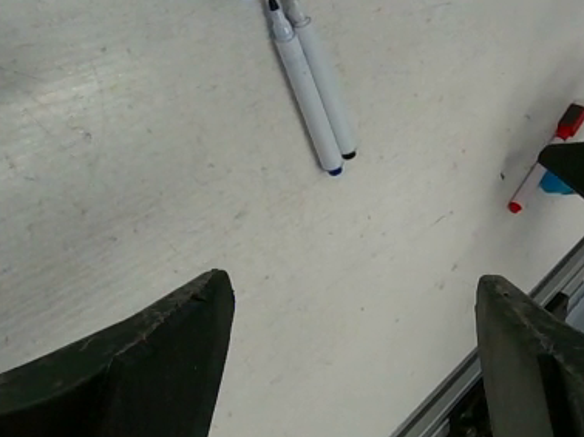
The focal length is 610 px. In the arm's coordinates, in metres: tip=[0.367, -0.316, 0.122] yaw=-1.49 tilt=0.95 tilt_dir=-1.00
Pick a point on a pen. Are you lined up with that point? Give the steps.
Pen: at (286, 42)
Spot straight below the gripper: (124, 177)
Offset right in the picture: about 0.070 m
Offset up in the picture: about 0.034 m
Picture right, in the arm's axes = (cos(yaw), sin(yaw)) = (cos(-1.49), sin(-1.49)) = (0.081, -0.997)
Picture up, in the arm's axes = (-sin(yaw), cos(yaw)) = (0.997, 0.081)
Move = offset right * picture right + offset up * picture up = 0.070 * (0.081, -0.997) + 0.034 * (0.997, 0.081) = (0.040, -0.067) m
Target = tip + move = (0.367, -0.316) + (0.040, -0.067) = (0.407, -0.383) m
Length of the move = sqrt(0.040^2 + (-0.067)^2) = 0.078 m
Lined up (within 0.02 m)? 0.078 >= 0.02, so no
